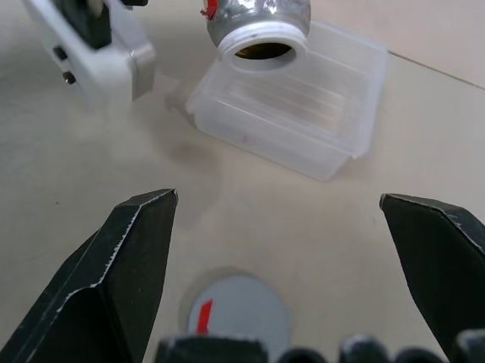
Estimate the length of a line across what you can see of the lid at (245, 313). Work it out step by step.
True size ≈ 5.0 cm
Edges: (198, 296), (289, 329)
Apparent size = √((289 − 198)² + (329 − 296)²) = 97 px
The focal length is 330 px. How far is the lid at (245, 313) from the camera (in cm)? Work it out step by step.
Depth = focal length × true size / apparent size = 330 × 5.0 / 97 = 17.0 cm
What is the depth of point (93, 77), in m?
0.116
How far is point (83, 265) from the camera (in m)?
0.060
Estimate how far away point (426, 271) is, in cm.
7.9
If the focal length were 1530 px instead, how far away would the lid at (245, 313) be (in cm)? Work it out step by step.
Depth = focal length × true size / apparent size = 1530 × 5.0 / 97 = 78.9 cm
